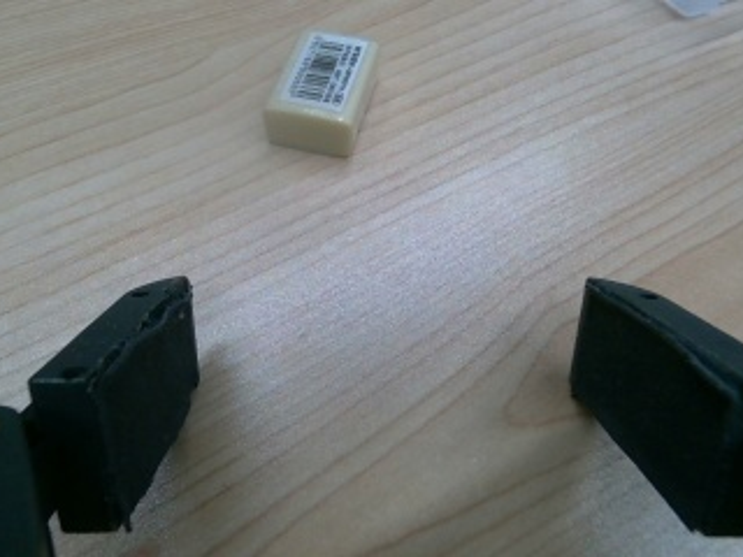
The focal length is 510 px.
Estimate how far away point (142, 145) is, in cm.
13.5
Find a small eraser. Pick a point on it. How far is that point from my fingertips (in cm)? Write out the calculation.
Where the fingertips would meet: pixel (377, 312), depth ≈ 11.4 cm
Small eraser: pixel (321, 93), depth ≈ 12.5 cm
Forward = object depth − fingertip depth = 12.5 − 11.4 = 1.1 cm
Right of the fingertips ≈ -1.3 cm
Down from the fingertips ≈ -5.3 cm
Total distance = √(forward² + right² + down²) = √(1.1² + (-1.3)² + (-5.3)²) = 5.6 cm
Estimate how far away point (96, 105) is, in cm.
14.2
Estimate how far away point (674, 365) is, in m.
0.067
